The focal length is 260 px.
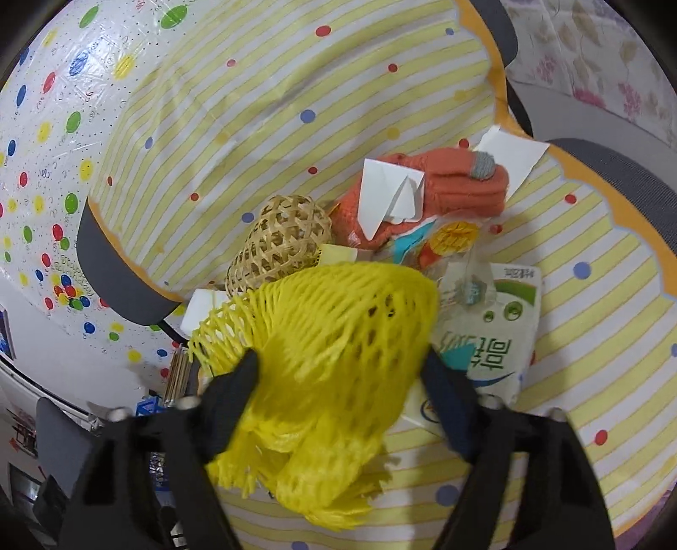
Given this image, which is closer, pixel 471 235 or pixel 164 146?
pixel 471 235

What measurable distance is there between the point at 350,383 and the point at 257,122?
0.25 metres

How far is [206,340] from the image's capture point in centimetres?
14.5

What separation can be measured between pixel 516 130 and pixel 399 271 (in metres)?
0.30

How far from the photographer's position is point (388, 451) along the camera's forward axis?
14.7 cm

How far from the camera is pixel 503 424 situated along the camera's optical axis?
0.06 meters

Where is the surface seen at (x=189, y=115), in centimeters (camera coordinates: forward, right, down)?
(20.0, -15.7, -18.2)

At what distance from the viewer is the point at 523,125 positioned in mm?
219

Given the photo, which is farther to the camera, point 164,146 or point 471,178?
point 164,146

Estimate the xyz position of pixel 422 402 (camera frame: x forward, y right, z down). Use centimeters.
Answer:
(12.1, 4.4, 6.1)

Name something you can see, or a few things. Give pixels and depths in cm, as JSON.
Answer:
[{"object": "milk carton", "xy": [495, 330], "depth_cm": 12.3}, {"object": "woven bamboo basket", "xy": [279, 245], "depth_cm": 20.6}, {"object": "orange knitted glove", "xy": [460, 186], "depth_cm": 18.6}, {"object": "yellow foam fruit sleeve", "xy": [334, 360], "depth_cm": 9.2}]

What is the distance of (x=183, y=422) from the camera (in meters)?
0.06

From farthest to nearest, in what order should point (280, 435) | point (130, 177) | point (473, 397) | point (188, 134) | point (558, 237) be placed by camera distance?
1. point (130, 177)
2. point (188, 134)
3. point (558, 237)
4. point (280, 435)
5. point (473, 397)

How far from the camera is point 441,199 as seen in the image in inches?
8.29

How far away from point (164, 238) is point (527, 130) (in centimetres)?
49.8

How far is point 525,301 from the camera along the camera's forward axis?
116 mm

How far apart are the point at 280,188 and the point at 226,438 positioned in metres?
0.26

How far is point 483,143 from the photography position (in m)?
0.25
